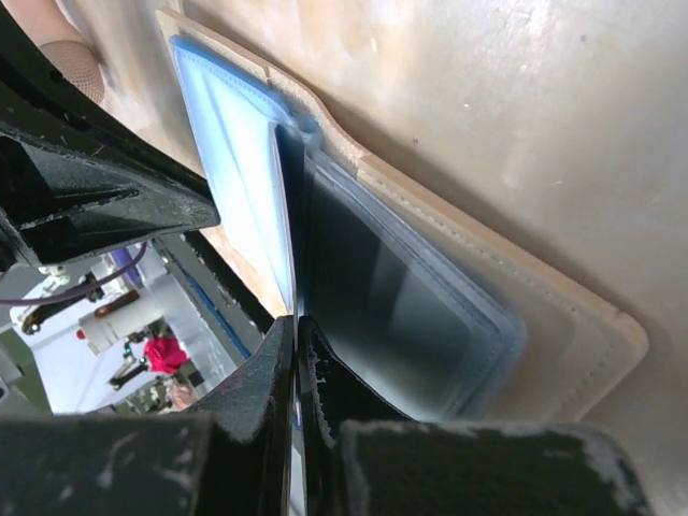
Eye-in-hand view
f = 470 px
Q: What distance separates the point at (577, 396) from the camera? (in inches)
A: 3 in
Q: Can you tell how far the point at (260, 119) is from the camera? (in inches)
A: 5 in
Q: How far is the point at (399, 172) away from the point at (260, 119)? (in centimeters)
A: 5 cm
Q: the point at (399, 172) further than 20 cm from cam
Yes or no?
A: no
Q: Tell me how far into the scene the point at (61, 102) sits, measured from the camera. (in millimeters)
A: 170 mm
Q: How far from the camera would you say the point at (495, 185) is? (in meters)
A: 0.08 m
